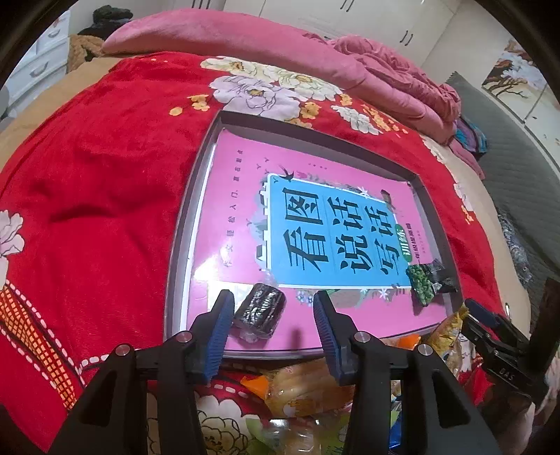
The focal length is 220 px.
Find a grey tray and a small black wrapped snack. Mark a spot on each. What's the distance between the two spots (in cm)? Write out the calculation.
Grey tray: pixel (182, 245), depth ≈ 13.5 cm
Small black wrapped snack: pixel (260, 310), depth ≈ 12.1 cm
Gap in the image plane ≈ 6.5 cm
Depth gap = 13.5 - 12.1 = 1.4 cm
Straight-line distance = √(gap in the image plane² + depth gap²) = √(6.5² + 1.4²) = 6.6 cm
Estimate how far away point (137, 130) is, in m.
0.18
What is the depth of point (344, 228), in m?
0.21
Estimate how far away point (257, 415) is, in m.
0.11
